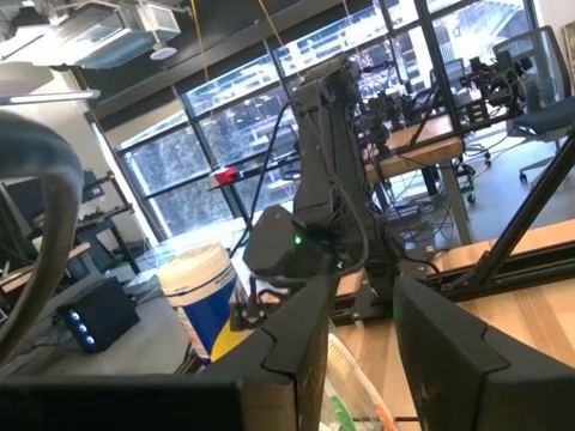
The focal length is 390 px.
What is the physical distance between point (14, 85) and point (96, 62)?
837 millimetres

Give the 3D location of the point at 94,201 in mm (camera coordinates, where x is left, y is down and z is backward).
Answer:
(1964, -140, -4185)

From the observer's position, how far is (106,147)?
533.4 cm

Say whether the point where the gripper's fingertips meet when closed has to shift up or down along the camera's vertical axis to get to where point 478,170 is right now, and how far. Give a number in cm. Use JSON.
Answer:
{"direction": "up", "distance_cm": 46.8}

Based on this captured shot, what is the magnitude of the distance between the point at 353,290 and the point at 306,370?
2.258 feet

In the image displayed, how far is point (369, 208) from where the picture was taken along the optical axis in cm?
56.1

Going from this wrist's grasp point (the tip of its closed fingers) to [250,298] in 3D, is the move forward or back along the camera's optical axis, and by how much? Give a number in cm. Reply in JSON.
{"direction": "forward", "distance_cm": 32.9}

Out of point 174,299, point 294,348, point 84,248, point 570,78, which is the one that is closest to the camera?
point 294,348

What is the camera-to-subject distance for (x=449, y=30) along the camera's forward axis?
3.730 m

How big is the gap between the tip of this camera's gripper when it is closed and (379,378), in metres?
0.442

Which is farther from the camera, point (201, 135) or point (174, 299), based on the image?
point (201, 135)

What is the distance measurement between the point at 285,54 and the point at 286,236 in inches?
170.89

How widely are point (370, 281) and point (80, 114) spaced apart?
5.474 m

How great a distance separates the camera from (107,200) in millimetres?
4351

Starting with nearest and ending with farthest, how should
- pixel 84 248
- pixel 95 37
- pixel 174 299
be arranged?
pixel 174 299
pixel 84 248
pixel 95 37

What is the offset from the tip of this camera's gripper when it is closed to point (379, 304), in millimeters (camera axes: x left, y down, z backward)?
(-128, 125, -512)

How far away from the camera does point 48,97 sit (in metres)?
4.639

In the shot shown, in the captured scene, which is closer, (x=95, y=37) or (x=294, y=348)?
(x=294, y=348)

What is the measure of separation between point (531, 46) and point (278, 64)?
2.579 metres

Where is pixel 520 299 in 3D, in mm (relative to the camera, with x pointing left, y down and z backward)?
(-329, 119, -513)

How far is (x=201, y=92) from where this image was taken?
4.807m

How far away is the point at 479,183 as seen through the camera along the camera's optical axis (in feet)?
11.399

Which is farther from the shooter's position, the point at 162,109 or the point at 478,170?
the point at 162,109

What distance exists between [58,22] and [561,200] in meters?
4.448

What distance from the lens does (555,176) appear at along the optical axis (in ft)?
1.542

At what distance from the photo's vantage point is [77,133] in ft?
16.653

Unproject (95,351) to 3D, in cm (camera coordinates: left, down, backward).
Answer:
(156.4, 111.7, -333.0)
